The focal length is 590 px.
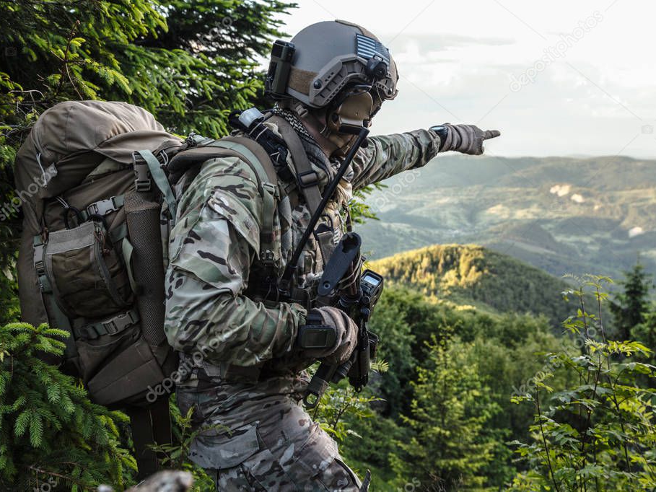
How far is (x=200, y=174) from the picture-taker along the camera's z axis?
2502 millimetres

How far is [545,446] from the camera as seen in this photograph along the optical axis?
4.26 m

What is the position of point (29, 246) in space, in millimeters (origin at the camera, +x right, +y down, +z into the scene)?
(-1453, 2, 2905)

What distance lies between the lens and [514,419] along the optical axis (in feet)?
141

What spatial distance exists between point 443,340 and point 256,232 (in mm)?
27058

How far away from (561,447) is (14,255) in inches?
158

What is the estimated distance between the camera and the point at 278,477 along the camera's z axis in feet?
8.63

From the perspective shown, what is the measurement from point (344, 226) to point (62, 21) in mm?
2730

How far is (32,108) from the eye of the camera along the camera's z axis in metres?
3.86

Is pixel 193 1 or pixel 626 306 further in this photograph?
pixel 626 306

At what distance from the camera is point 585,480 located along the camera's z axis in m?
3.69

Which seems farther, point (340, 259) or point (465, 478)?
point (465, 478)

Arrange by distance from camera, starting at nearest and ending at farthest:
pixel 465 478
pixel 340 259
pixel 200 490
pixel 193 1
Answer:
pixel 340 259
pixel 200 490
pixel 193 1
pixel 465 478

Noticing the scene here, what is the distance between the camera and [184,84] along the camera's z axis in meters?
6.49

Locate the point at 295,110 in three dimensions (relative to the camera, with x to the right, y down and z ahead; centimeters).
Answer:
(-17, -70, 307)

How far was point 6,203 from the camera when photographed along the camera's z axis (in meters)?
3.67

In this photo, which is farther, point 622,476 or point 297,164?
point 622,476

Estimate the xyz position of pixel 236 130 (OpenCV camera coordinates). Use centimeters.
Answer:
(-47, -59, 302)

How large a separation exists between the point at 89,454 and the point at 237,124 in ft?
6.14

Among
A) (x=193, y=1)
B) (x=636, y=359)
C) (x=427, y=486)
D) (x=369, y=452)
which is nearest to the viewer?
(x=427, y=486)

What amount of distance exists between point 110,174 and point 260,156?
787 millimetres

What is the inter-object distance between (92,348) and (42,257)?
0.48m

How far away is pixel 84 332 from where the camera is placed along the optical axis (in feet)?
9.37
